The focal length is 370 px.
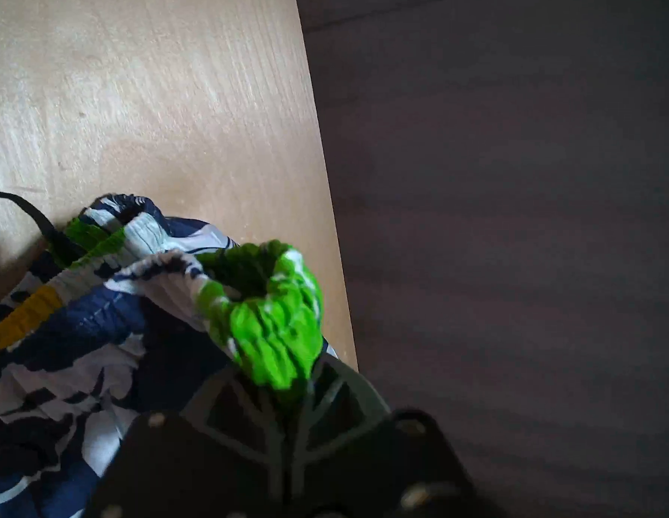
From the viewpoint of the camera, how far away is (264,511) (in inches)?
2.16

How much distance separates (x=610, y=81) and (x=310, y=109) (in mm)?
610

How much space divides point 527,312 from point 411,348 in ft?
1.18

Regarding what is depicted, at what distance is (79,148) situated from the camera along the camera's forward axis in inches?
5.89

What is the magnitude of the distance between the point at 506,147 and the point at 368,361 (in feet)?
2.63

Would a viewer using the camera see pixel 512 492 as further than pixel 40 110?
Yes

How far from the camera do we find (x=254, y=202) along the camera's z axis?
262 mm

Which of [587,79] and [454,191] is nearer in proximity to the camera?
[587,79]

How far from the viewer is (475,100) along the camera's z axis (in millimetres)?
711

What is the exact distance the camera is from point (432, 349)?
1.08 metres

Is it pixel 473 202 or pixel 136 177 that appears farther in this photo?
pixel 473 202

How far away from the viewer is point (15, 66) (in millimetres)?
118

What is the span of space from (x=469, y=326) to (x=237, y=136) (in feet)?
2.94

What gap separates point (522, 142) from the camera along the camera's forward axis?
712 mm

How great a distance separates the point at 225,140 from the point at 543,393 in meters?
1.06

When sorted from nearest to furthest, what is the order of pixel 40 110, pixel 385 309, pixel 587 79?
1. pixel 40 110
2. pixel 587 79
3. pixel 385 309

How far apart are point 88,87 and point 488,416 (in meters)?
1.23

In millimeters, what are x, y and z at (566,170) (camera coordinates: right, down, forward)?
(460, -170, 700)

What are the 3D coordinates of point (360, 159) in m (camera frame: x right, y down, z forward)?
(0.068, -0.245, 0.891)

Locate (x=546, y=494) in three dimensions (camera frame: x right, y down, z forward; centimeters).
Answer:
(72.1, 78.9, 112.8)

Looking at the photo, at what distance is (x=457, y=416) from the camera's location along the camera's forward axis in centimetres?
114.4

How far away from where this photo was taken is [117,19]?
0.506 ft

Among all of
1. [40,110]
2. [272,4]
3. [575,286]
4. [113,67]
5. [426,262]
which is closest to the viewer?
[40,110]
